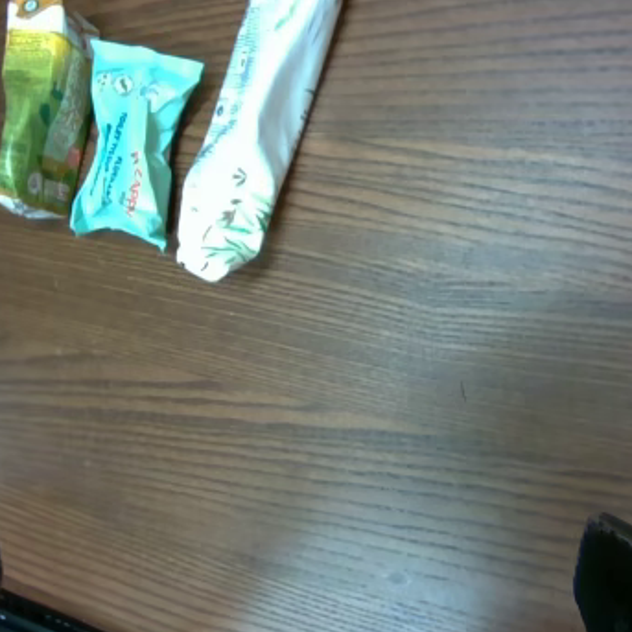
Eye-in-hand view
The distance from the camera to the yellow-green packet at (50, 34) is 36.2cm.
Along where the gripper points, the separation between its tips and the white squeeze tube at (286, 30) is 29.6cm.
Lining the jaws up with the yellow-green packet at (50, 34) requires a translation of 14.5cm to the left and 8.3cm up.
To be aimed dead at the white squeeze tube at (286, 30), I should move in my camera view up.
